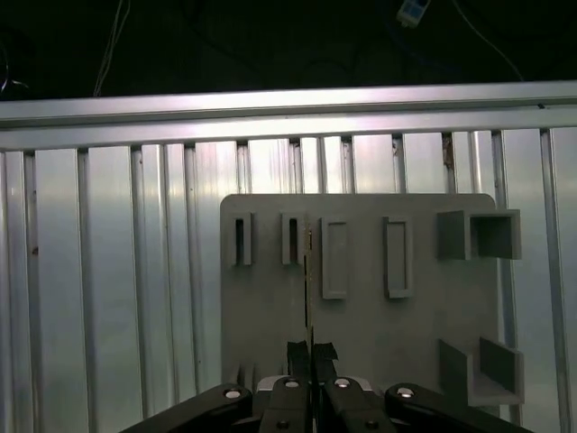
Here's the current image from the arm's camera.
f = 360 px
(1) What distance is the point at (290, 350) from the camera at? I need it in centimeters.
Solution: Approximately 15.0 centimeters
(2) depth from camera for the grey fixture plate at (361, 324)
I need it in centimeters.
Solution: Approximately 26.1 centimeters
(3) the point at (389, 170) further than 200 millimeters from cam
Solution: Yes
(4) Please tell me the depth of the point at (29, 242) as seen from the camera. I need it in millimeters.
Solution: Approximately 266 millimeters
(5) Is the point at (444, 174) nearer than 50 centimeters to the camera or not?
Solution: Yes
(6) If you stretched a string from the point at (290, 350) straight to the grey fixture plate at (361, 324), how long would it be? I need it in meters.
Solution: Approximately 0.125 meters
